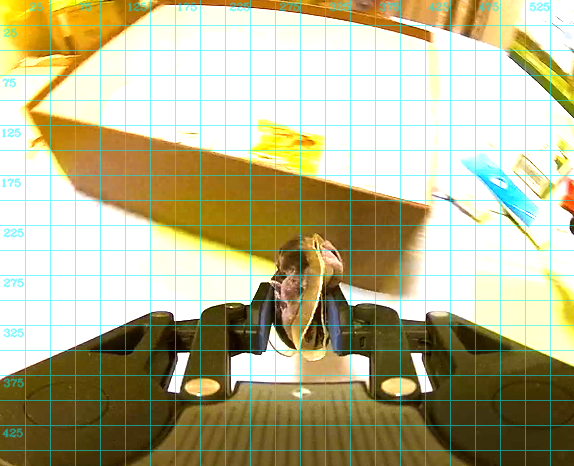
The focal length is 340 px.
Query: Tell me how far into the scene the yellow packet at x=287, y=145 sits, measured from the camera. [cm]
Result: 32.4 cm
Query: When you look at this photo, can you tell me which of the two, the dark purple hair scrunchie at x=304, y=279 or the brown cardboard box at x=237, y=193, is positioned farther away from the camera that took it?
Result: The brown cardboard box
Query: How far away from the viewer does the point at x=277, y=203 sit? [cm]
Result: 20.3 cm
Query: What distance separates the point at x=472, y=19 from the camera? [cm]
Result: 106.4 cm
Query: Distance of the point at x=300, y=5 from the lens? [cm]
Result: 30.5 cm
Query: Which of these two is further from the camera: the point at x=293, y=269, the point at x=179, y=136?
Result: The point at x=179, y=136
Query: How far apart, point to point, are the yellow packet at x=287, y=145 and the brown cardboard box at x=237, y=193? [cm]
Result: 13.5 cm
